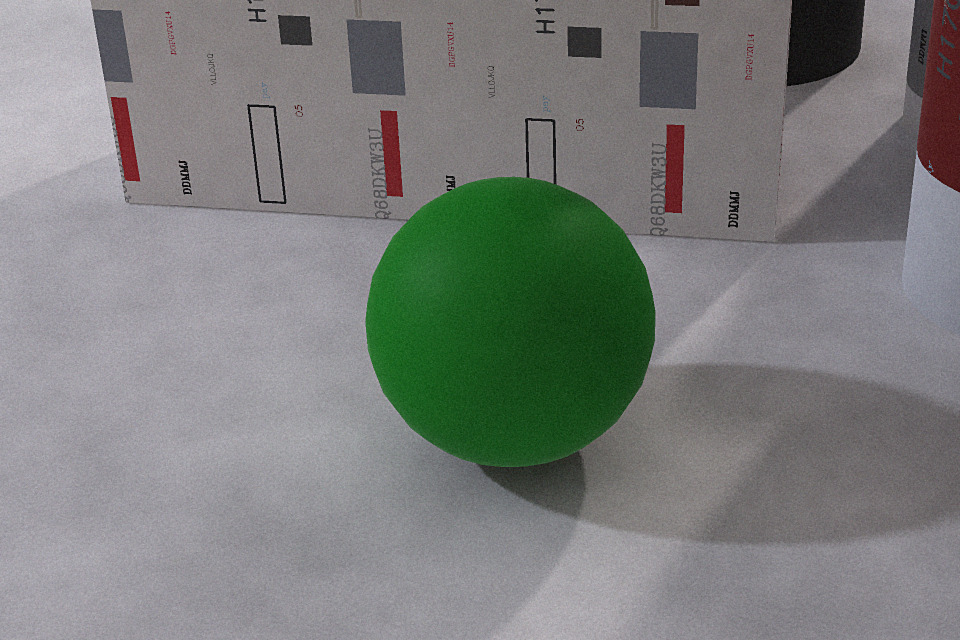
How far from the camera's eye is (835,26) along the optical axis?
559 millimetres

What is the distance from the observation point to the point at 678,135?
462 millimetres

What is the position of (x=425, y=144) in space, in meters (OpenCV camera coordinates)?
(-0.016, -0.051, 0.478)

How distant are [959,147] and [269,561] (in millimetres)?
195

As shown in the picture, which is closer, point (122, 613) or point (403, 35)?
point (122, 613)

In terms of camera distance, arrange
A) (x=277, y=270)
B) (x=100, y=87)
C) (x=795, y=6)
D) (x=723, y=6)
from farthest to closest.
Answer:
1. (x=100, y=87)
2. (x=795, y=6)
3. (x=277, y=270)
4. (x=723, y=6)

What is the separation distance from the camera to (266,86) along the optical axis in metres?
0.478

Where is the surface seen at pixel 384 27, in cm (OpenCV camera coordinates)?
(-2.7, -8.1, 46.1)

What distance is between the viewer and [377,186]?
48.9 cm

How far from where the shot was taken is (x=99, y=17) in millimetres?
476

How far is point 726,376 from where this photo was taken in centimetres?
42.0

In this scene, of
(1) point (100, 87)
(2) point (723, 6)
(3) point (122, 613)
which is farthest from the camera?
(1) point (100, 87)

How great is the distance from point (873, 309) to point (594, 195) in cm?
8.6

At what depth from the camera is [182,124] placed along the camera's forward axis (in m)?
0.490

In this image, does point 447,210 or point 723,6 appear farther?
point 723,6

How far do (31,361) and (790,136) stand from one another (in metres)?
0.247

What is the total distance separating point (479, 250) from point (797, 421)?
99 millimetres

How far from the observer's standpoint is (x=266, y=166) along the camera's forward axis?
0.493 metres

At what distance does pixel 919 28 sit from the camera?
510 millimetres

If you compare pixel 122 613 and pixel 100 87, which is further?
pixel 100 87

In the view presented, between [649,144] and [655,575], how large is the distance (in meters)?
0.150

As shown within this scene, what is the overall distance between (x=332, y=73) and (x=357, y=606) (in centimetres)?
17.7

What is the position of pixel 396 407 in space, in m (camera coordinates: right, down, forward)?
(-0.019, 0.020, 0.375)
